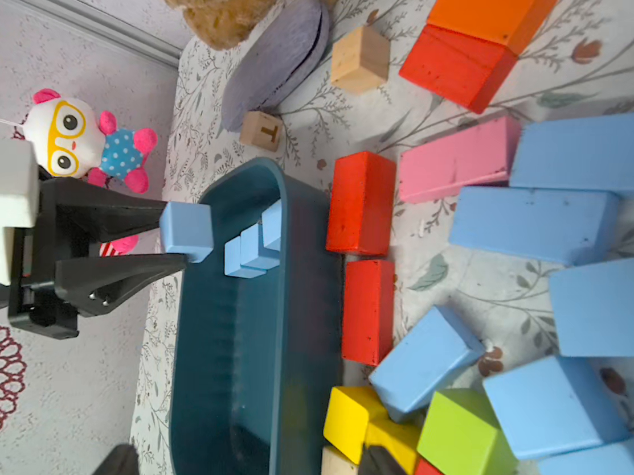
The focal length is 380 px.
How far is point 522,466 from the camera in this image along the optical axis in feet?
0.619

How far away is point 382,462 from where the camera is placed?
3.45 inches

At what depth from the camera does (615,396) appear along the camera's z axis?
0.172 m

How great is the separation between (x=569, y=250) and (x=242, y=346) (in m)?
0.275

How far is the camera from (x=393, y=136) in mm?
278

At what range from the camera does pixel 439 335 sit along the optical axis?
21.3 centimetres

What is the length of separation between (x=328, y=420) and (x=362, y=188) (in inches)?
5.34

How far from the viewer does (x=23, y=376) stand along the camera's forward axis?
55.5 cm

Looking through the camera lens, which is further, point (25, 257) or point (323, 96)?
point (323, 96)

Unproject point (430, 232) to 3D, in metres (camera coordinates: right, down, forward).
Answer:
(0.065, -0.002, 0.244)

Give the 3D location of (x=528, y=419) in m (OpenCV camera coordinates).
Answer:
(0.080, 0.067, 0.164)

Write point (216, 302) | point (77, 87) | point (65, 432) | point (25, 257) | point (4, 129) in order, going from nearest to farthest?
point (25, 257), point (216, 302), point (4, 129), point (65, 432), point (77, 87)

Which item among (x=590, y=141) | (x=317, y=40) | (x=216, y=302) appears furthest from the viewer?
(x=216, y=302)

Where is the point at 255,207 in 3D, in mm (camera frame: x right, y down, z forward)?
(-61, -27, 361)

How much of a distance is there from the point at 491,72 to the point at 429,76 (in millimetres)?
37

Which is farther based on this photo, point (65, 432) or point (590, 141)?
point (65, 432)

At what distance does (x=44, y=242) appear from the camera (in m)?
0.209

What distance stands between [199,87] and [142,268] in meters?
0.438

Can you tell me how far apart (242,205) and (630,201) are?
0.265 meters

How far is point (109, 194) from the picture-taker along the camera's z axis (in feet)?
0.762

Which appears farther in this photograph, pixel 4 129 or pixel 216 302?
pixel 4 129

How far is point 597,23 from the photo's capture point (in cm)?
20.2

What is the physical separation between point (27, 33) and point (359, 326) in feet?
2.384
